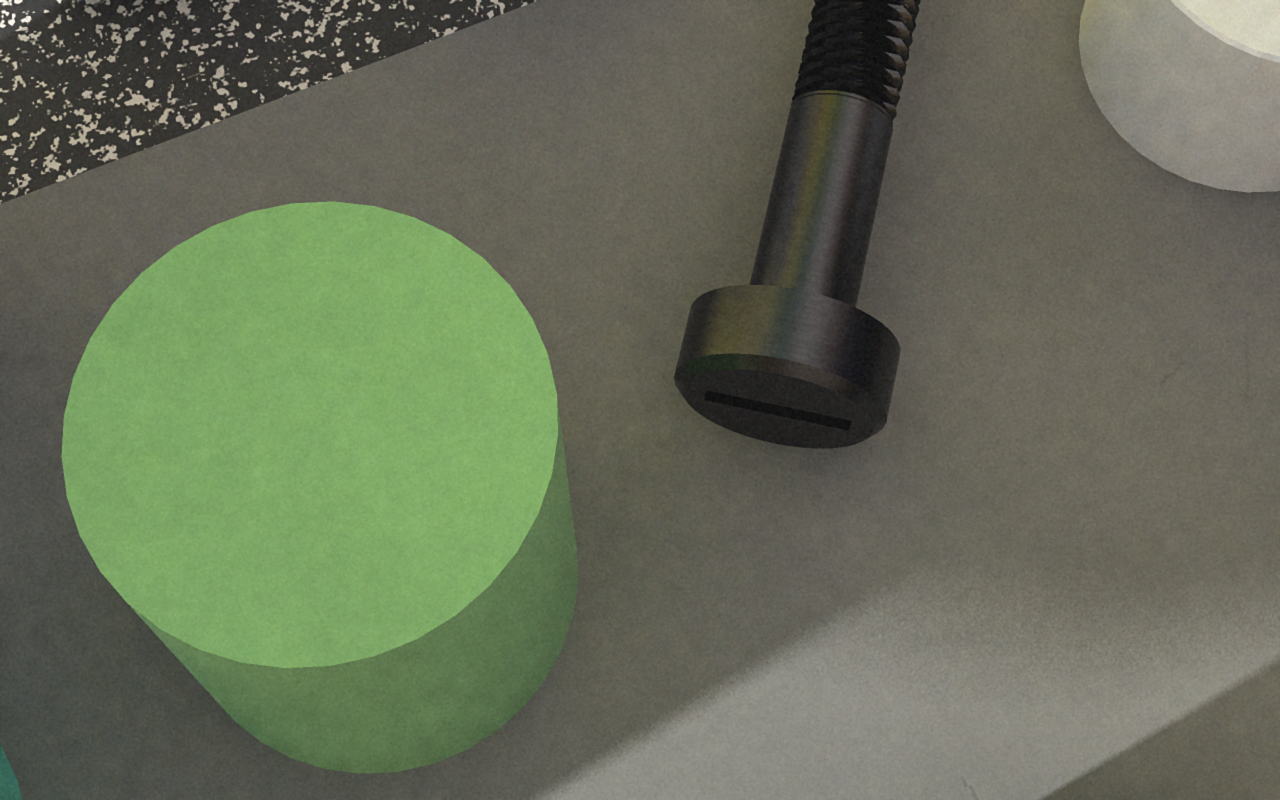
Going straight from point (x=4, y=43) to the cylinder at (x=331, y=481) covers thirteen centimetres.
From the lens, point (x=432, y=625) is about twenty-three centimetres away.
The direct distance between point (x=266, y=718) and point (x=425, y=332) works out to six centimetres.
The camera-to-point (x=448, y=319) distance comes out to twenty-four centimetres.
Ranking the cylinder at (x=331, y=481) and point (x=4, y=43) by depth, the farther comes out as point (x=4, y=43).
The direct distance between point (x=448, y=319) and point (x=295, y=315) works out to two centimetres.
